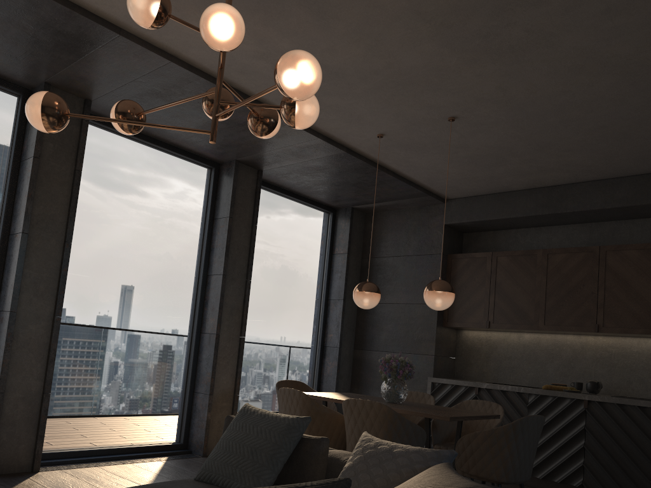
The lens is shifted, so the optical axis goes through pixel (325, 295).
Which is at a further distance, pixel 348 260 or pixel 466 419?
pixel 348 260

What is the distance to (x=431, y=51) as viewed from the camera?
3.55m

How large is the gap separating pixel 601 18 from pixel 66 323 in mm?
4454

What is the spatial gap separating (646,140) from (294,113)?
11.1 ft

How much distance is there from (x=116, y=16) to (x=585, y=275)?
471 centimetres

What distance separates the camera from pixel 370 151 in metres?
5.35

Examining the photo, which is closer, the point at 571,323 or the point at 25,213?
the point at 25,213

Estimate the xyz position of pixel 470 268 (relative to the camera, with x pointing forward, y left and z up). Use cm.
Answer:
(649, -167, 31)

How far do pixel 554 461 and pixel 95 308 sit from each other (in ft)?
14.8

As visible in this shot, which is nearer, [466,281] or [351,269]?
[466,281]

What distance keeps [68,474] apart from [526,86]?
174 inches

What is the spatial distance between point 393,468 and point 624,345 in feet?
13.7

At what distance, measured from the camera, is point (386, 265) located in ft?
23.3

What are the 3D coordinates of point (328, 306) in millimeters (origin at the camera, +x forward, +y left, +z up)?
(7217, -37, -143)

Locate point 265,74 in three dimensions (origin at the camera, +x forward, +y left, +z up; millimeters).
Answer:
(4040, 432, 1590)

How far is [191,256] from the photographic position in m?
5.73

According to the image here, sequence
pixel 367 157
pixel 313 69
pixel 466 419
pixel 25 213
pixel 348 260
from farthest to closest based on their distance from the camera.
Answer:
pixel 348 260 > pixel 367 157 > pixel 25 213 > pixel 466 419 > pixel 313 69

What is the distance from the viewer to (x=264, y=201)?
6.47 metres

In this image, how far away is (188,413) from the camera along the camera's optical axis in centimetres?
565

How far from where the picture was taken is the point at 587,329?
5.55 meters

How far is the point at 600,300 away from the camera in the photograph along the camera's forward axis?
217 inches

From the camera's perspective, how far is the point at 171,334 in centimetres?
555

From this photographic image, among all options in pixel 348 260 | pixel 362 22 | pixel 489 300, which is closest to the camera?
pixel 362 22
